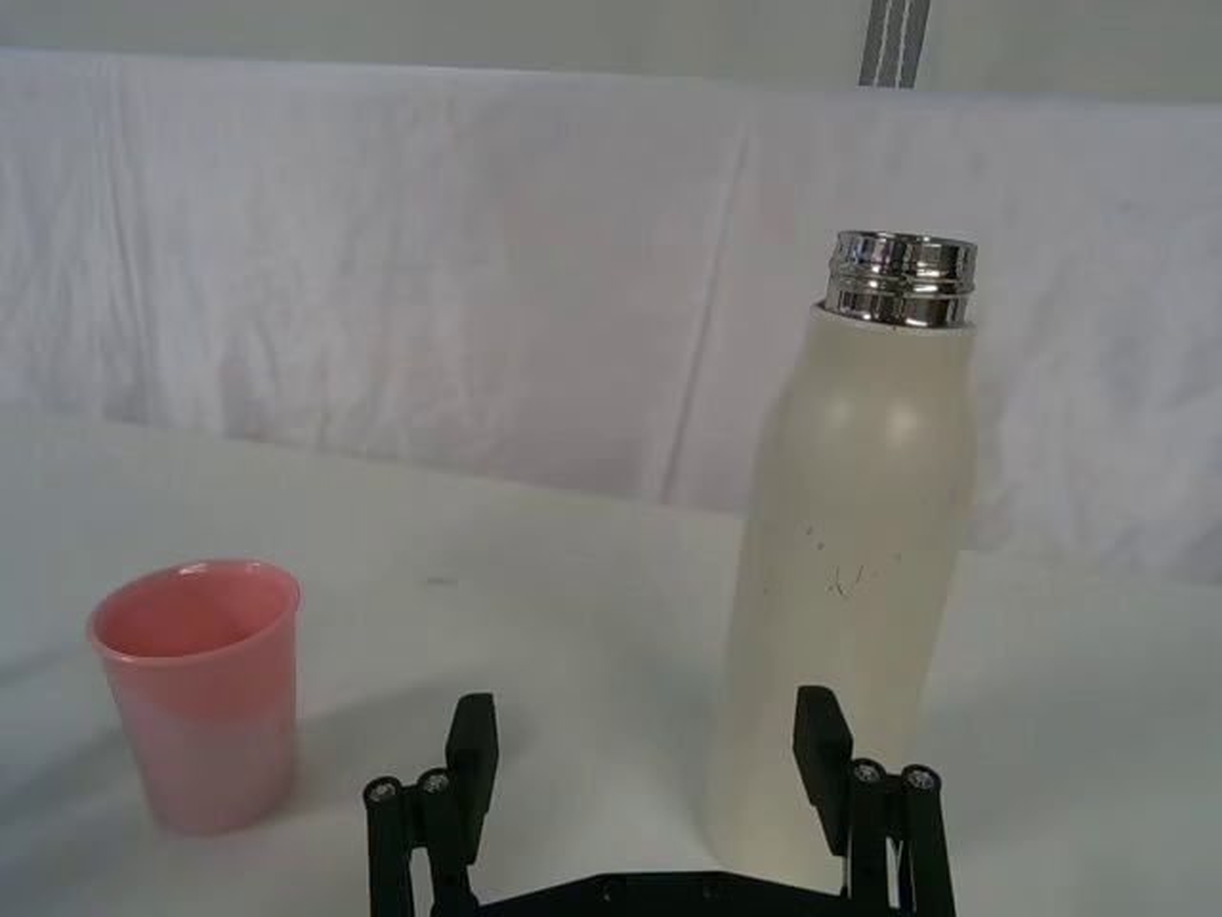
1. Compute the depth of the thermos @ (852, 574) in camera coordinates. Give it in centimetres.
About 21.8 cm from the camera.
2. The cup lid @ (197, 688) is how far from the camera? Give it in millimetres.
It's 247 mm away.
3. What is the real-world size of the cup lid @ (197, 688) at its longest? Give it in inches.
Approximately 3.9 in.
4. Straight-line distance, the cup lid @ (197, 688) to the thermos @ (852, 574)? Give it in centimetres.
I'd say 21.4 cm.
